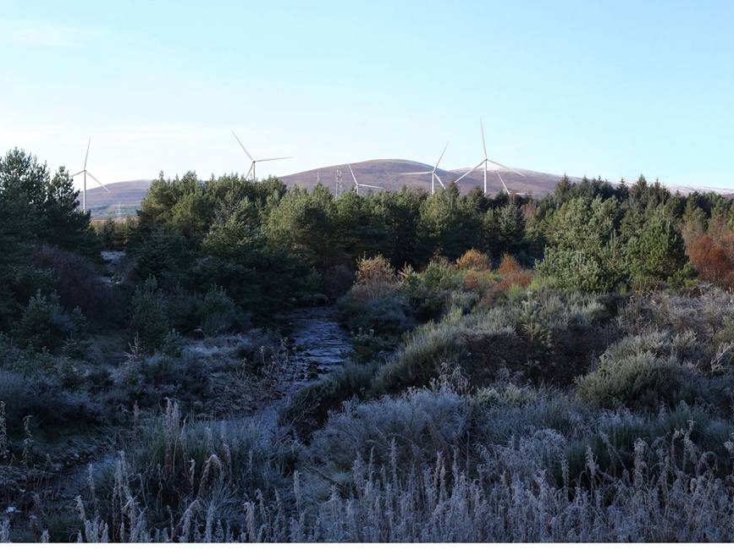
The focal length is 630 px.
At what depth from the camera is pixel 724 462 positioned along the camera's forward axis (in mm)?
4794

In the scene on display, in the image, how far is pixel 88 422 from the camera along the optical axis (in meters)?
10.1

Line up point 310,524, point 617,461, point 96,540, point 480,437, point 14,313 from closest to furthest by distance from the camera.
point 96,540 → point 310,524 → point 617,461 → point 480,437 → point 14,313

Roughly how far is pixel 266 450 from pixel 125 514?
1480 millimetres

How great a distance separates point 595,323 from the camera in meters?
14.4

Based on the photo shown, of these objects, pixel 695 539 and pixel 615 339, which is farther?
pixel 615 339

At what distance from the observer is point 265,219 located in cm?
3661

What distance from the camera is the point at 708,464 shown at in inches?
179

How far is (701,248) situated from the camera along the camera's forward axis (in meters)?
26.4

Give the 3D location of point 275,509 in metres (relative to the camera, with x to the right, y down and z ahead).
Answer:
(-0.70, 1.79, 4.77)

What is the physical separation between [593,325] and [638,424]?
29.8ft

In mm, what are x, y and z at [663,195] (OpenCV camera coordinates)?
(28956, -7736, 61410)

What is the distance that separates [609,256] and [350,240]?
53.1 feet

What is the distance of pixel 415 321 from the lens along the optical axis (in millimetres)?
22803

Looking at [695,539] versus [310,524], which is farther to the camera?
[310,524]

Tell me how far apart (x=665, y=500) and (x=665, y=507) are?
0.10 metres

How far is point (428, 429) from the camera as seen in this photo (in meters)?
5.93

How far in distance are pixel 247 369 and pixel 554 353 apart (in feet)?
24.3

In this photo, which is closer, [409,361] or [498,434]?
[498,434]

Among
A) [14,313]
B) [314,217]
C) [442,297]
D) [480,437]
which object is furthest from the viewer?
[314,217]

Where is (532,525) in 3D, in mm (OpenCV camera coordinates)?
(932, 1405, 3527)

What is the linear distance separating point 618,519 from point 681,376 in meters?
5.87

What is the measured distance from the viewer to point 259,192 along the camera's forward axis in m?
48.7
